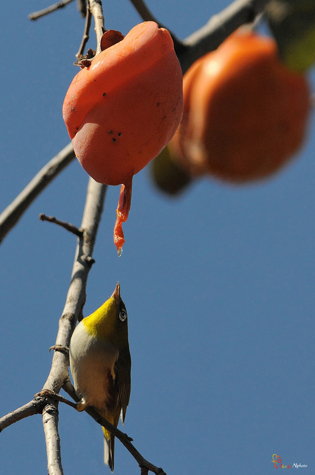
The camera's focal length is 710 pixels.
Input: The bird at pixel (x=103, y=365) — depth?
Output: About 40.8 centimetres.
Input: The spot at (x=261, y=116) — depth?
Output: About 38.6 centimetres.
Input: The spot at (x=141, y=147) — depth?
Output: About 25.6 centimetres.
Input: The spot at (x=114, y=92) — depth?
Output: About 25.4 centimetres.
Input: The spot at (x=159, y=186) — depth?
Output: About 45.5 centimetres.
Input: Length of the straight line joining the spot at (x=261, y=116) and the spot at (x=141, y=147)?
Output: Estimated: 14.8 centimetres.
